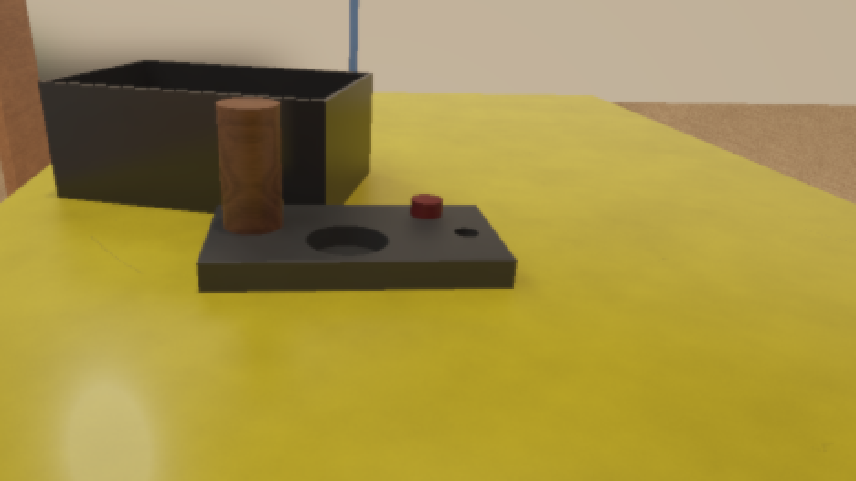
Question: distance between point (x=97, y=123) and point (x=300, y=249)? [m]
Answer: About 0.156 metres.

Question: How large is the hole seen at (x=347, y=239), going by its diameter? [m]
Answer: About 0.037 metres.

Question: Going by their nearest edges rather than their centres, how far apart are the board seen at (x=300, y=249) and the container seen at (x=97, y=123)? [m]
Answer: About 0.005 metres.

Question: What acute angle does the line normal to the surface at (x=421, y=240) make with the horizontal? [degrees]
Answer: About 90 degrees.

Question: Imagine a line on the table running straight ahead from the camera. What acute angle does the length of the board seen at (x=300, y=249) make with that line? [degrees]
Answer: About 79 degrees.

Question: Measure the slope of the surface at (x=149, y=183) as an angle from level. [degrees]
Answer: About 90 degrees.

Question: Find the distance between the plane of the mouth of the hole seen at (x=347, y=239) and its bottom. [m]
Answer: About 0.010 metres.

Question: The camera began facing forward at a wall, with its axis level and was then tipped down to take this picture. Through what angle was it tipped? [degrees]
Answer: About 21 degrees.

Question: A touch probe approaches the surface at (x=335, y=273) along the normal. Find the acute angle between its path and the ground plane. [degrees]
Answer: About 0 degrees.

